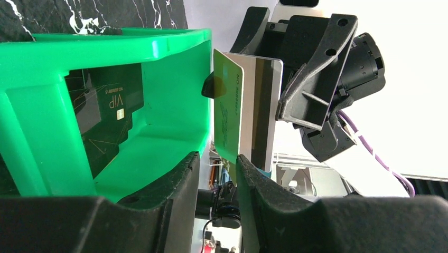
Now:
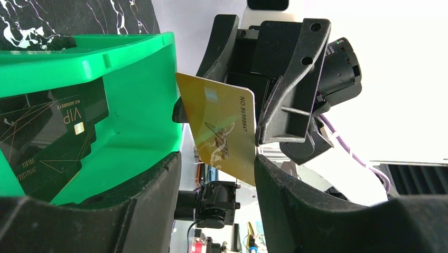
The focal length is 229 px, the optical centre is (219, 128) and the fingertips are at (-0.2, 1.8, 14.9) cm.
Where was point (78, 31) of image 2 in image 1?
[124, 24]
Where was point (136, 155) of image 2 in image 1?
[168, 145]
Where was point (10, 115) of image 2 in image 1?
[72, 94]
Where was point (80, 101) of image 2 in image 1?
[123, 89]
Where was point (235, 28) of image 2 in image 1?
[265, 20]
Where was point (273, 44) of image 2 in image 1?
[300, 37]
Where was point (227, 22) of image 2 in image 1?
[258, 13]
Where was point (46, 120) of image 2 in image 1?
[95, 103]
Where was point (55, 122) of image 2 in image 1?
[102, 105]
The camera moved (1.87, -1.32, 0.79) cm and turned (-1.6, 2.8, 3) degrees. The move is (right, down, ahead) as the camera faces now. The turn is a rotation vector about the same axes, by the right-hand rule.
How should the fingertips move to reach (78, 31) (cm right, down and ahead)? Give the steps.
Match in image 1: (124, 24)
Lens distortion: small
Without the rotation = (124, 24) rotated by (1.6, -2.8, -3) degrees = (104, 19)
Disparity in x = 104 - 78 = 26 px
Pixels from centre = 104 - 219 = -115 px
Depth = (focal length * move right - pixels from centre * move ahead) / disparity = (229 * 1.87 - (-115) * 0.79) / 26 = (428.23 - (-90.85)) / 26 = 519.08 / 26 = 20.0 cm
Right of the camera ~ -12.5 cm
Down from the camera ~ -8.7 cm
From the fingertips = (right, down, depth) - fingertips = (-12.5, -8.7, 20.0) - (-0.2, 1.8, 14.9) = (-12.3, -10.5, 5.1) cm
Would closing now pinch that exact spot? no
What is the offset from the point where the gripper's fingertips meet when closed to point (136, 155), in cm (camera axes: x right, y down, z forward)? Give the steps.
Match in image 1: (168, 145)
Lens distortion: small
Without the rotation = (168, 145) rotated by (1.6, -2.8, -3) degrees = (157, 142)
Disparity in x = 157 - 136 = 21 px
Pixels from centre = 157 - 219 = -62 px
Depth = (focal length * move right - pixels from centre * move ahead) / disparity = (229 * 1.87 - (-62) * 0.79) / 21 = (428.23 - (-48.98)) / 21 = 477.21 / 21 = 22.7 cm
Right of the camera = (x - centre x) * depth / focal length = (136 - 219) * 22.7 / 229 = -8.2 cm
Down from the camera = (y - centre y) * depth / focal length = (155 - 128) * 22.7 / 229 = 2.7 cm
From the fingertips = (right, down, depth) - fingertips = (-8.2, 2.7, 22.7) - (-0.2, 1.8, 14.9) = (-8.0, 0.9, 7.8) cm
Would closing now pinch that exact spot? no
